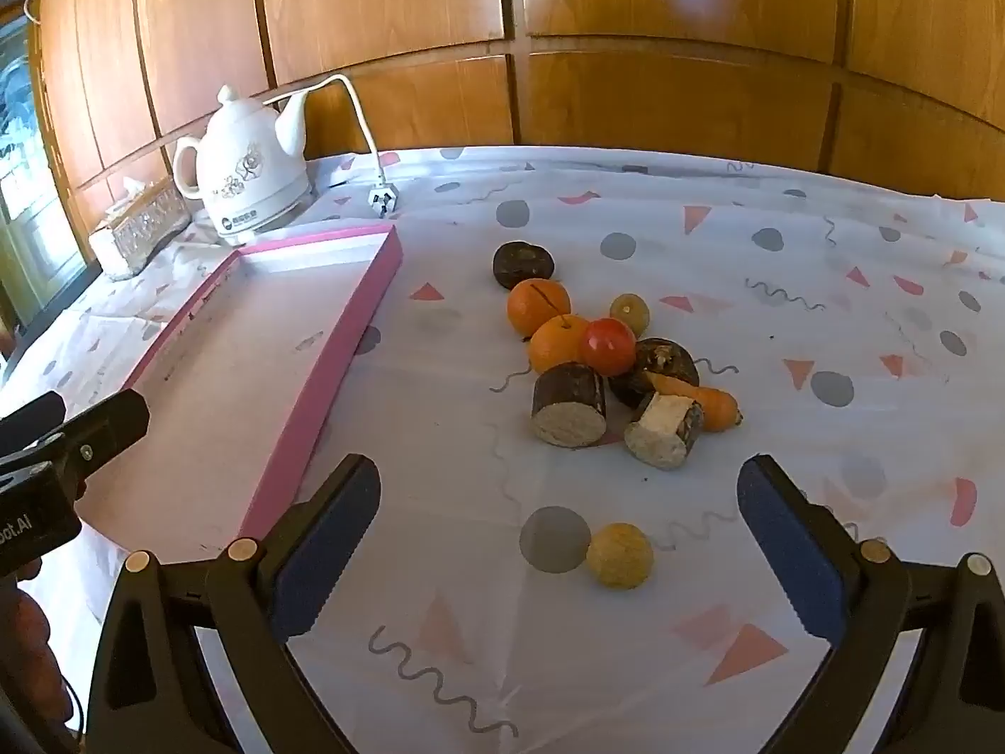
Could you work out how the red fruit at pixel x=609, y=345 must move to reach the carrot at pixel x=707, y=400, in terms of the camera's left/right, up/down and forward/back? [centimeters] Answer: right 4.9, then down 2.7, then back 0.7
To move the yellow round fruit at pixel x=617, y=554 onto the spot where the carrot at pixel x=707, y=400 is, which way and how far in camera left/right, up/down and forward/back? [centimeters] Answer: right 5.1, then up 4.9, then forward 5.6
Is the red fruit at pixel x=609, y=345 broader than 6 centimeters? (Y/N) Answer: N
